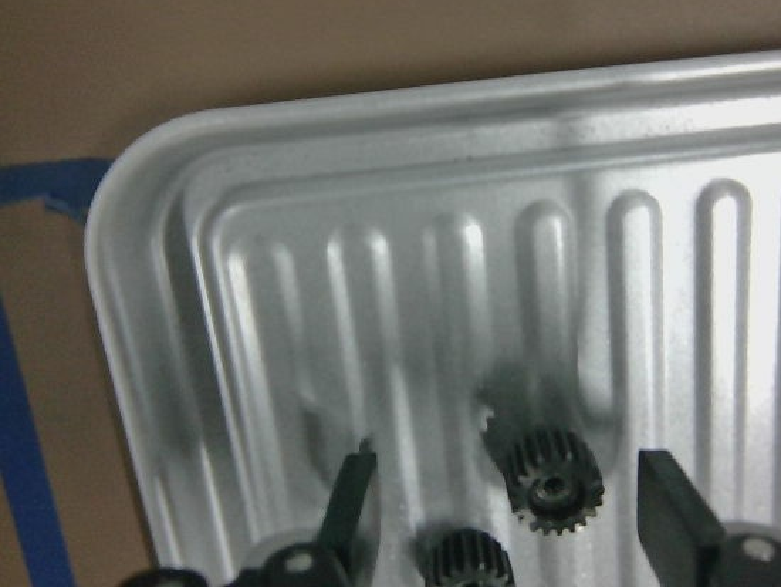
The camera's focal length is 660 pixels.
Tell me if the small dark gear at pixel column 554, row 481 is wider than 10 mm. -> Yep
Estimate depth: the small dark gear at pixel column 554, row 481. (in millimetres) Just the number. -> 153
